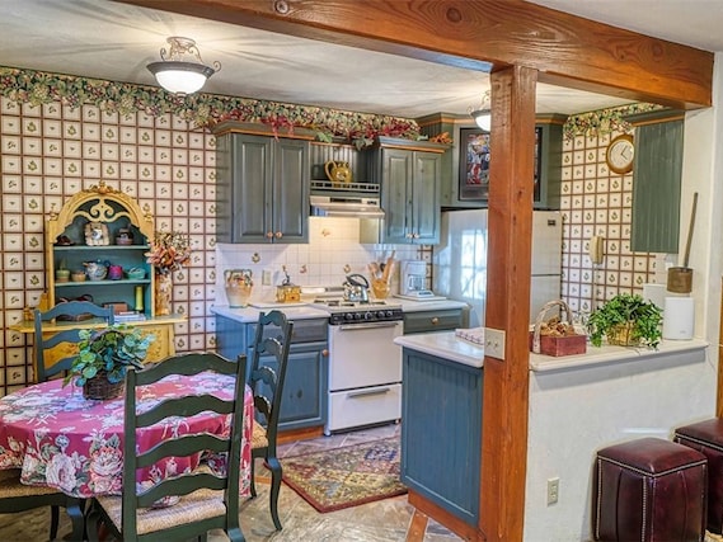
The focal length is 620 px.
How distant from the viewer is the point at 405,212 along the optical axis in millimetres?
5259

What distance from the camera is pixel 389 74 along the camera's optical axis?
3971 mm

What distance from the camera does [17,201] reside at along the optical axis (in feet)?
13.1

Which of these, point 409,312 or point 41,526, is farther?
point 409,312

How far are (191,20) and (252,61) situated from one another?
0.76 metres

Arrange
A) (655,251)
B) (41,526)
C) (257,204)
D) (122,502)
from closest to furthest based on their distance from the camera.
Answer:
(122,502) < (41,526) < (655,251) < (257,204)

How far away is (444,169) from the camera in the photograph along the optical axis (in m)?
5.45

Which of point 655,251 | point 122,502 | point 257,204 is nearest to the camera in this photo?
point 122,502

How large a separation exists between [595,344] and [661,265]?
50.7 inches

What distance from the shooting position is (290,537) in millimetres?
3097

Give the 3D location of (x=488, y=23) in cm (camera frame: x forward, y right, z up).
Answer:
(260, 53, 103)

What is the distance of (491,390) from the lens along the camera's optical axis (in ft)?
9.22

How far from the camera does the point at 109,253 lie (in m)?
4.35

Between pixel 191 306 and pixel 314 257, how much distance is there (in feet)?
3.63

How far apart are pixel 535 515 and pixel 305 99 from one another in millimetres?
3341

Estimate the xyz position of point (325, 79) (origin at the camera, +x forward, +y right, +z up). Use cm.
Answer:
(411, -24, 127)

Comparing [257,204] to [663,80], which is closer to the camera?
[663,80]

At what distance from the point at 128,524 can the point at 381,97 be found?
3.46 meters

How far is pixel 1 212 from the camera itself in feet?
13.0

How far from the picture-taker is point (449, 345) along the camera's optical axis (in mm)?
3188

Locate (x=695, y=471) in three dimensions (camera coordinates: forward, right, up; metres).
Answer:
(2.95, 1.57, -0.94)

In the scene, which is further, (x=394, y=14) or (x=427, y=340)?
(x=427, y=340)

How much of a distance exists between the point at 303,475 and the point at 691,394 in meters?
2.31
